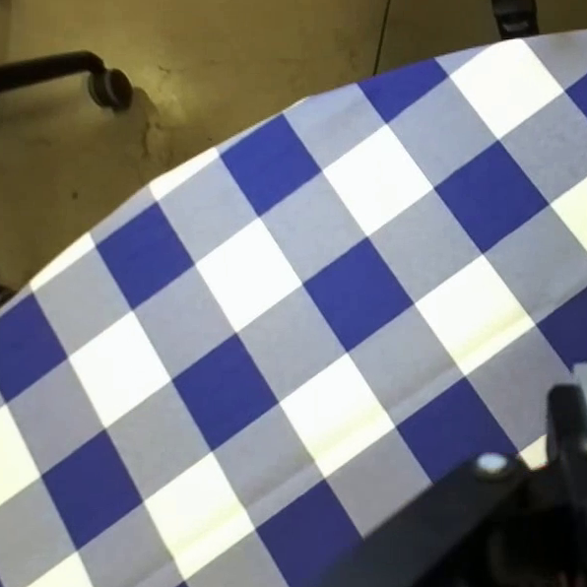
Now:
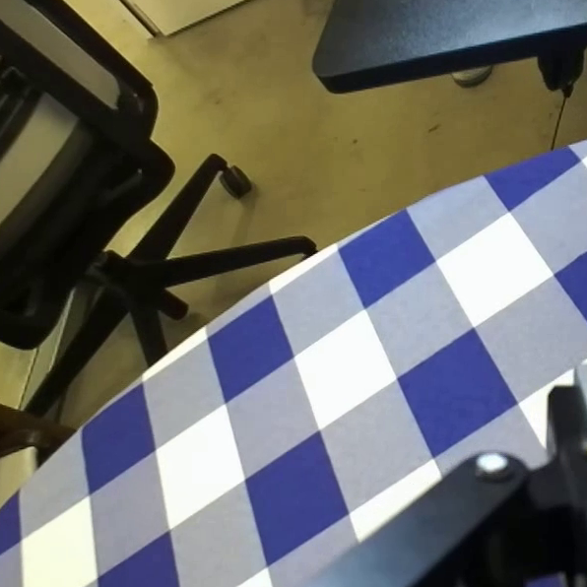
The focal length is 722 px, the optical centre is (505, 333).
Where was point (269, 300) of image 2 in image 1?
[155, 207]
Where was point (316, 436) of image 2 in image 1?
[234, 338]
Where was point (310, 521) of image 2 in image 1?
[245, 410]
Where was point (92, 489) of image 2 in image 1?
[7, 398]
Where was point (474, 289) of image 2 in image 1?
[362, 199]
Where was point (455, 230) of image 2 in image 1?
[336, 140]
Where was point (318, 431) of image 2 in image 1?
[235, 334]
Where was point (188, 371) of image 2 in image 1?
[82, 280]
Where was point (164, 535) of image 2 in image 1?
[101, 433]
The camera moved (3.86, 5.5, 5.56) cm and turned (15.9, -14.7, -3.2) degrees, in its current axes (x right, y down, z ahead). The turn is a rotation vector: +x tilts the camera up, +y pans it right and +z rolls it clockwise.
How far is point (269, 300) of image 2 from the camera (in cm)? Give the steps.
Same point in image 1: (155, 207)
Lens distortion: small
Without the rotation = (155, 207) rotated by (-15.9, 14.7, 3.2) degrees = (367, 399)
Parallax in y = 399 − 300 = 99 px
Pixels from centre = 399 − 333 = 66 px
Depth = (focal length × move down − pixels from centre × move ahead) ÷ parallax = (722 × 5.5 − 66 × 5.56) ÷ 99 = (3971 − 366.96) ÷ 99 = 3604.04 ÷ 99 = 36.4 cm
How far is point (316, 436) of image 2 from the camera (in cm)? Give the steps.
Same point in image 1: (234, 338)
Lens distortion: small
Without the rotation = (234, 338) rotated by (-15.9, 14.7, 3.2) degrees = (420, 528)
Parallax in x = 420 − 316 = 104 px
Pixels from centre = 420 − 505 = -85 px
Depth = (focal length × move right − pixels from centre × move ahead) ÷ parallax = (722 × 3.86 − (-85) × 5.56) ÷ 104 = (2786.92 − (-472.6)) ÷ 104 = 3259.52 ÷ 104 = 31.3 cm
